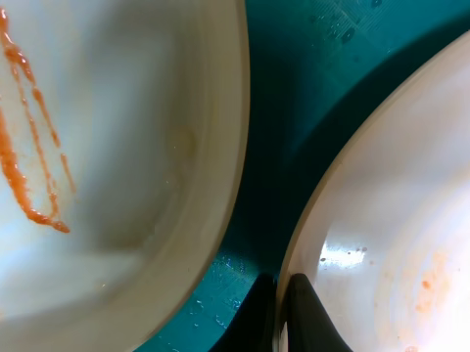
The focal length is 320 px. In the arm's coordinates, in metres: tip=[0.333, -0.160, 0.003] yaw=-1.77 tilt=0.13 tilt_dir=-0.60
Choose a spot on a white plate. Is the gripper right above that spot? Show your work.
White plate: at (442, 243)
Spot straight below the gripper: (277, 280)
Error right in the image ≈ 0.049 m
Error up in the image ≈ 0.013 m
Image right, in the arm's axes = (cos(yaw), sin(yaw)) = (cos(-1.77), sin(-1.77)) = (-0.198, -0.980)
Image up, in the arm's axes = (-sin(yaw), cos(yaw)) = (0.980, -0.198)
Move = error right · image right + error up · image up = 0.049 · (-0.198, -0.980) + 0.013 · (0.980, -0.198) = (0.003, -0.051) m
New position = tip + move = (0.333, -0.160) + (0.003, -0.051) = (0.336, -0.211) m
Length of the move = √(0.003² + (-0.051)²) = 0.051 m
Lined up (within 0.02 m)? 0.051 ≥ 0.02, so no
